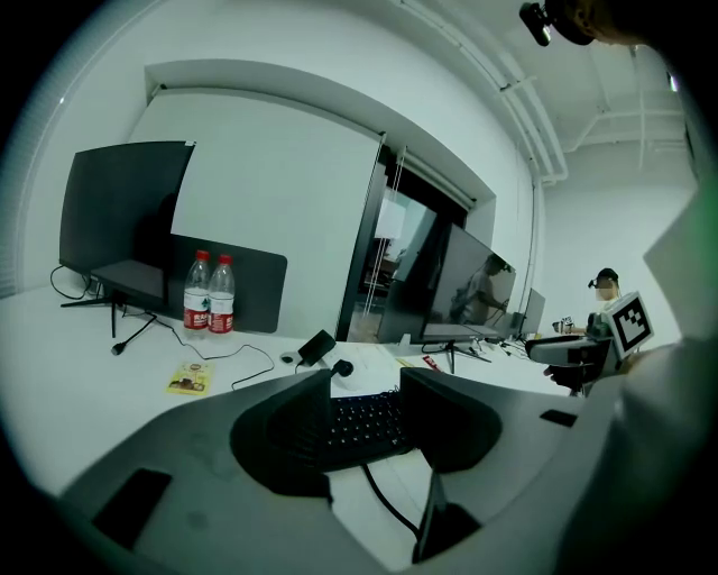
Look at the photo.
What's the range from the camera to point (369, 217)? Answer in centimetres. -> 81.3 cm
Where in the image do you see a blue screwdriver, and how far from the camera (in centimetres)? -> I can't find the blue screwdriver in this picture.
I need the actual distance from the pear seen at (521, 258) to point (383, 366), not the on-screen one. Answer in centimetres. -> This image doesn't seem to have a pear in it.
